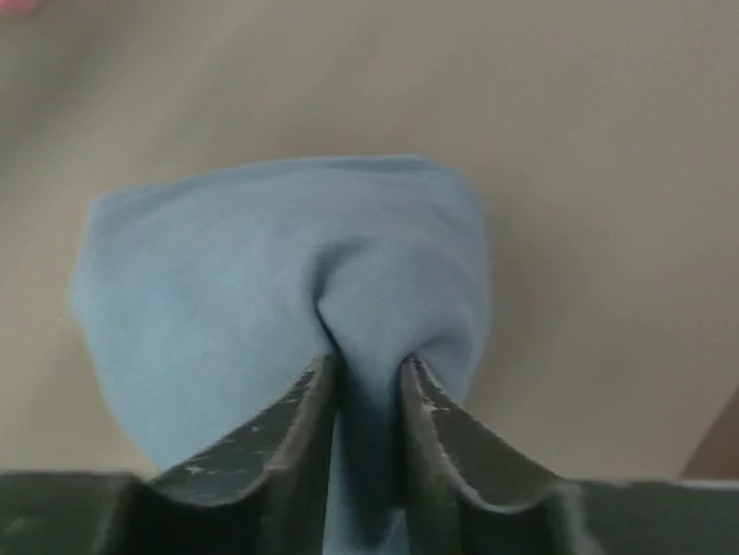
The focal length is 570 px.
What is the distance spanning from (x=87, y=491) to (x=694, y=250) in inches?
17.44

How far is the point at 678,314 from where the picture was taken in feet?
1.288

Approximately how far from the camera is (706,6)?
0.430 m

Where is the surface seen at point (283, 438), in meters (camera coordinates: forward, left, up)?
(0.090, 0.014, -0.025)

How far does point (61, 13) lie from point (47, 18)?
0.015 metres

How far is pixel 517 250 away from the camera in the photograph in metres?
0.422

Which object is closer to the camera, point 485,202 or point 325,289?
point 325,289

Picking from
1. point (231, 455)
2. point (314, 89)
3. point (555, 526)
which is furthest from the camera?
point (314, 89)

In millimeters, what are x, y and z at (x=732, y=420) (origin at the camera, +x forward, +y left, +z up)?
(374, -245, -97)

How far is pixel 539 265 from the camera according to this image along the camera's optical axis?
0.417 m

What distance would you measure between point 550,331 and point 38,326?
421mm

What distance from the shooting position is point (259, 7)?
50.5 centimetres

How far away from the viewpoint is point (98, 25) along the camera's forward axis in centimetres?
53.5

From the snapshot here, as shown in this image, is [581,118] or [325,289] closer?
[325,289]

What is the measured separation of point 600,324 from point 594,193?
0.319 ft

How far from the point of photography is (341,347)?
149mm

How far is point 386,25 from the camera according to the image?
0.478m

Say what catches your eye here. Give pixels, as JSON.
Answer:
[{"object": "cloth", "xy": [280, 256]}]
